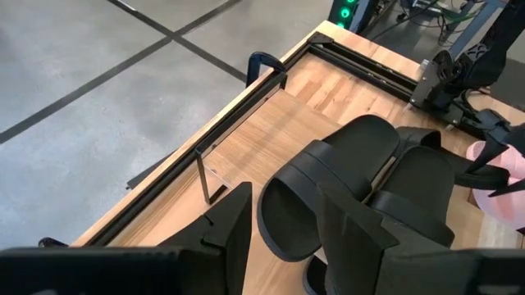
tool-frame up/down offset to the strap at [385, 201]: down by 97 millimetres
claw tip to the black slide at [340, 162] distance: 223 millimetres
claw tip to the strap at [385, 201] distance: 221 millimetres
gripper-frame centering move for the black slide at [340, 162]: right by 80 millimetres / down by 67 millimetres
